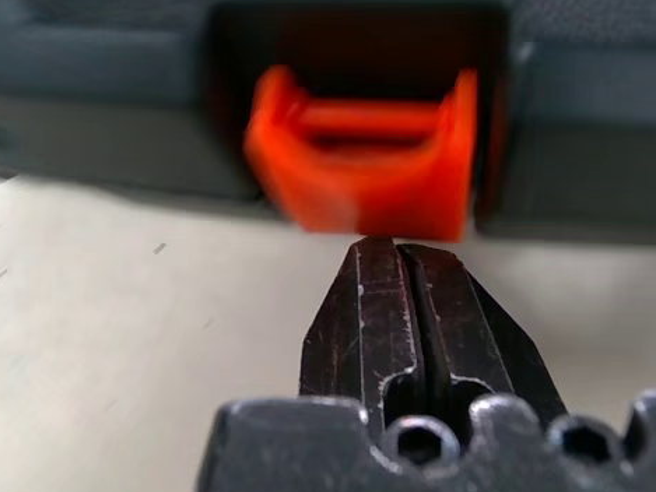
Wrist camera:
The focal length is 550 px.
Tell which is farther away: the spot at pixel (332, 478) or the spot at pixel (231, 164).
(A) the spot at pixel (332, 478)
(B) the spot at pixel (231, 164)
(B) the spot at pixel (231, 164)
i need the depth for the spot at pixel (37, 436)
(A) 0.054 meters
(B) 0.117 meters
(B) 0.117 meters
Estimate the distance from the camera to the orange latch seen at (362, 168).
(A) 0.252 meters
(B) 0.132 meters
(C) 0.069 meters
(C) 0.069 meters
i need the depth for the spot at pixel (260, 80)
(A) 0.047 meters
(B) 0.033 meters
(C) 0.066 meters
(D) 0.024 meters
(C) 0.066 meters
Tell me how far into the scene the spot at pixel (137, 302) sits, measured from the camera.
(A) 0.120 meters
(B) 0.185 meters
(A) 0.120 meters
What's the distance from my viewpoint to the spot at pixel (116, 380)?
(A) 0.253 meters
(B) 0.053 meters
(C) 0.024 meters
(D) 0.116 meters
(D) 0.116 meters
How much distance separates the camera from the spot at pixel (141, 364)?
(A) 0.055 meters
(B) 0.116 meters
(B) 0.116 meters
